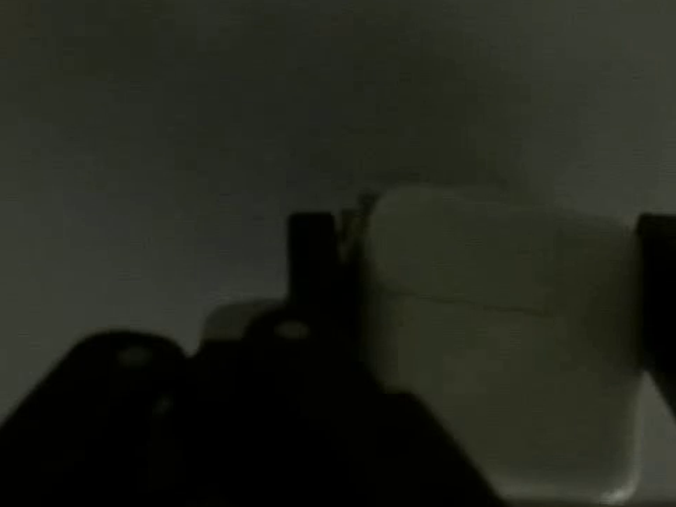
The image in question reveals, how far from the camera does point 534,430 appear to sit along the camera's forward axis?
159mm

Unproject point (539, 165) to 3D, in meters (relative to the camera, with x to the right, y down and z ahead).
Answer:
(0.036, -0.016, 0.185)

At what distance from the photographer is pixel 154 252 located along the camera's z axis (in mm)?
186

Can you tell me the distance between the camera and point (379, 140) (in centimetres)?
18.1

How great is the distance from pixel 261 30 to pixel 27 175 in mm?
49

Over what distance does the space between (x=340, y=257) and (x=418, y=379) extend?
0.022m

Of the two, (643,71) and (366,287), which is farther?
(643,71)

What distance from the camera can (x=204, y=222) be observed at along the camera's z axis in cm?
18.5

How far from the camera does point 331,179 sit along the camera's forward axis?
183 millimetres

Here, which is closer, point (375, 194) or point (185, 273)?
point (375, 194)

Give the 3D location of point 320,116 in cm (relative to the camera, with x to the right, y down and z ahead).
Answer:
(-0.3, -2.4, 17.9)

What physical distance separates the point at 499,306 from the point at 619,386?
0.071 feet

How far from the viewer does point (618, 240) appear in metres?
0.160

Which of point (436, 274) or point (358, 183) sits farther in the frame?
point (358, 183)

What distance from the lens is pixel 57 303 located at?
0.618 feet

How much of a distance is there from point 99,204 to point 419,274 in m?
0.061

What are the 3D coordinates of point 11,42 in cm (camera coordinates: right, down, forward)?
(-5.5, -3.6, 17.1)

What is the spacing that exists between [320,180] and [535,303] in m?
0.046

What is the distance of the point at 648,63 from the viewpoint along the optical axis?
17.9cm

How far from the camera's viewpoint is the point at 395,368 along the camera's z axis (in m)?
0.157

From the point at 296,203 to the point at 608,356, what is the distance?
0.197 feet
